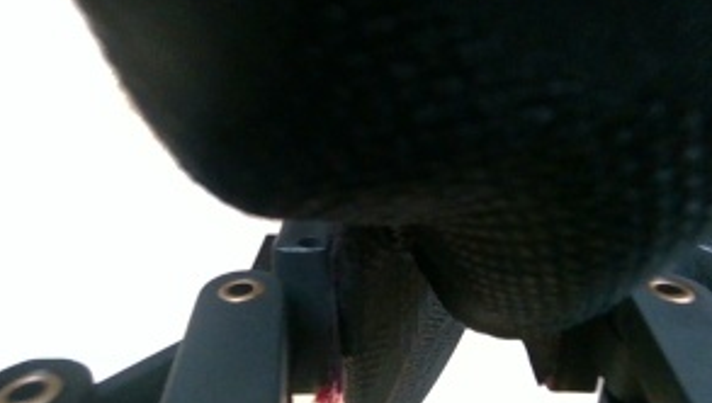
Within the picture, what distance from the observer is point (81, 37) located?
0.325 m

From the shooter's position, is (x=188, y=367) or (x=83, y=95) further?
(x=83, y=95)

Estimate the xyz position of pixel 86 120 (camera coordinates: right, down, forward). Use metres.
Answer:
(-0.146, -0.044, 0.285)

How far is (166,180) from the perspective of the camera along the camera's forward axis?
10.80 inches

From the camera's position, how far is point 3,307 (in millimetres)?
216

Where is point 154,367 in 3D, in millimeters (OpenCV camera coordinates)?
(-25, 21, 67)

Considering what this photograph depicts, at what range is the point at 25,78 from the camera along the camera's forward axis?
0.292m

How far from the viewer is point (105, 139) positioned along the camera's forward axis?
11.02 inches

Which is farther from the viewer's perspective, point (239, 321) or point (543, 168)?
point (239, 321)

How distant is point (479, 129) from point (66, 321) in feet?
0.727

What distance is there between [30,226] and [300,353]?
214 mm

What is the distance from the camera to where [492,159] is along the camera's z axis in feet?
0.151

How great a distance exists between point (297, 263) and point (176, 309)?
0.565 ft

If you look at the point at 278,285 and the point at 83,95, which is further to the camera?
the point at 83,95

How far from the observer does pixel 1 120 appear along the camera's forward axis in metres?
0.271

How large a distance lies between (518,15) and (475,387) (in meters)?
0.244

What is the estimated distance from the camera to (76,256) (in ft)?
0.777

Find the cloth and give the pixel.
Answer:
(465, 66)
